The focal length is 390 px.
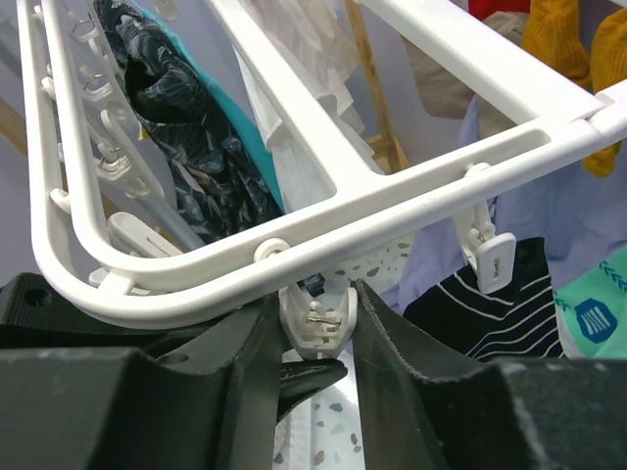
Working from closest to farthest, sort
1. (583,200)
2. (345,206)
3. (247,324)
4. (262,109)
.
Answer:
1. (247,324)
2. (345,206)
3. (262,109)
4. (583,200)

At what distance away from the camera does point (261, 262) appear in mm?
110

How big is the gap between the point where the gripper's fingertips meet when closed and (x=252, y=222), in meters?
0.371

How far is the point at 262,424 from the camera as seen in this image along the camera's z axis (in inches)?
3.26

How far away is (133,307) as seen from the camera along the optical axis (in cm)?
10.3

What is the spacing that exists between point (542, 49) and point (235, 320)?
36.9 centimetres

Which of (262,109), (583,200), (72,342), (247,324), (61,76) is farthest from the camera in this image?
(583,200)

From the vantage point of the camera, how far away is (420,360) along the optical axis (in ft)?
0.238

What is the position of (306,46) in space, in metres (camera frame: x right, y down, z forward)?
(-0.018, -0.225, 0.443)

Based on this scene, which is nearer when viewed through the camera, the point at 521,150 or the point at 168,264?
the point at 168,264

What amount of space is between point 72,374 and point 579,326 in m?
0.544

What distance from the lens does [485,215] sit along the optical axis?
130 millimetres

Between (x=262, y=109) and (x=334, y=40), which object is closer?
(x=262, y=109)

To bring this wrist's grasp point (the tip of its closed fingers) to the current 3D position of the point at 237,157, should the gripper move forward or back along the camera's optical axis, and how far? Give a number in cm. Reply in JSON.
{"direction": "forward", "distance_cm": 27.0}

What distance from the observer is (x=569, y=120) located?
0.418 ft

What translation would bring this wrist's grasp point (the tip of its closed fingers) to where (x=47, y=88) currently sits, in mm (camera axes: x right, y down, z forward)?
(-122, -87, 22)

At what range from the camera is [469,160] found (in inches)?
4.86

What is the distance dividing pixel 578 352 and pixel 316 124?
0.474 m

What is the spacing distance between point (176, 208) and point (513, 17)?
0.726 metres

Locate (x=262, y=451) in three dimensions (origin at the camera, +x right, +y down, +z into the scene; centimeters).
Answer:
(-1.3, 4.7, 8.4)

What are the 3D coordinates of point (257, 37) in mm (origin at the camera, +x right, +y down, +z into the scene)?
(-32, -102, 192)

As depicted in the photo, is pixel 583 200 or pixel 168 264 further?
pixel 583 200

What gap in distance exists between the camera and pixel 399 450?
0.064 meters

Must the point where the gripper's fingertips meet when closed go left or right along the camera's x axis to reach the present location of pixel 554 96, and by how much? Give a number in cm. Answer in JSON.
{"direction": "right", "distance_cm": 8.3}

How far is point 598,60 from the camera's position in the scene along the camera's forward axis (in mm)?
304

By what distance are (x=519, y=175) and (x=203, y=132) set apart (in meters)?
0.342

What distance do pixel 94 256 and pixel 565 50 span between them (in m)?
0.380
